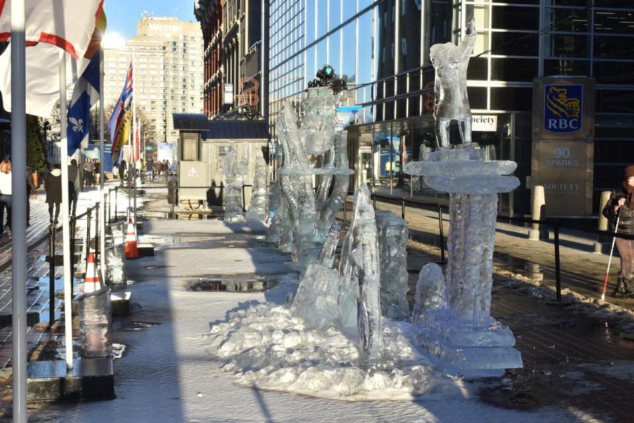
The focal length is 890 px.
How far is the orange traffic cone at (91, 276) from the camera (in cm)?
743.8
